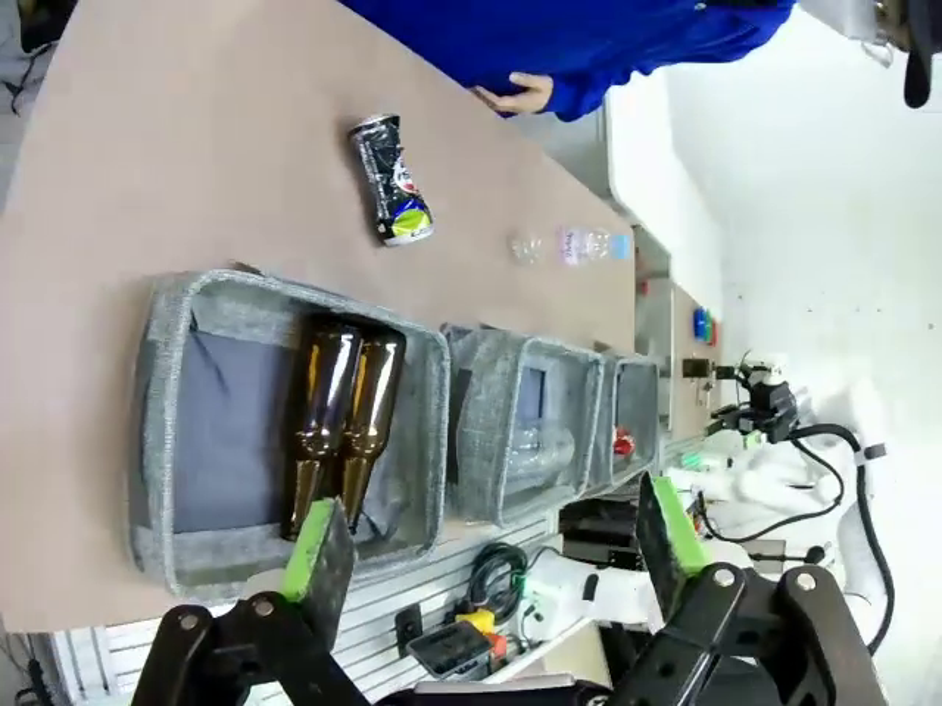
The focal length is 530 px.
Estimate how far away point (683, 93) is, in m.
2.244
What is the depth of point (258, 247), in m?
0.428
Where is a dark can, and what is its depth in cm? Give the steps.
Position in the image: (390, 180)
Opposite edges: (365, 188), (410, 173)
Apparent span = √((410 − 365)² + (188 − 173)²) = 47 px
Physical span ≈ 4.7 cm
Distance = focal length × physical span ÷ apparent span = 530 × 4.7 ÷ 47 = 53.0 cm
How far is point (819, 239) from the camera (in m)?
2.836
